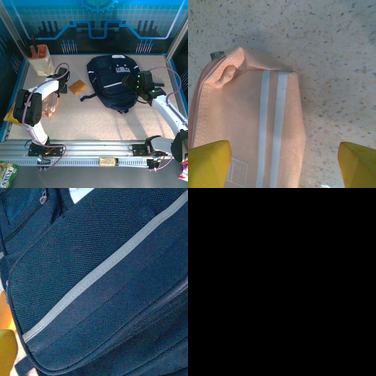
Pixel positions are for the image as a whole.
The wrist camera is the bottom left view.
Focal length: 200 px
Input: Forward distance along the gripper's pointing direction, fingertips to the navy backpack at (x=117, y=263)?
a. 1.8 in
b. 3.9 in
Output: b. 3.9 in
